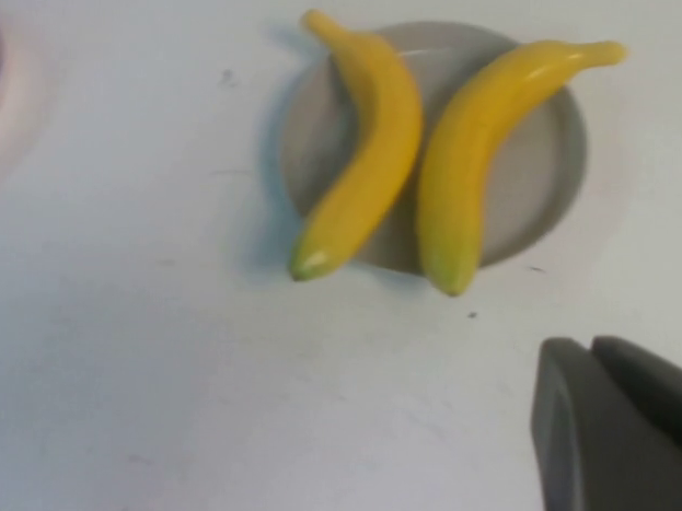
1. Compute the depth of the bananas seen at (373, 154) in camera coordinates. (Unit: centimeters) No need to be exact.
36 cm
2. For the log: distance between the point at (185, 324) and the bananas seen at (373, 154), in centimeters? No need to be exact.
14 cm
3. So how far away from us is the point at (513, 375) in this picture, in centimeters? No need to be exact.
35 cm
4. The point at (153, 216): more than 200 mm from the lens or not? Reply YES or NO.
YES
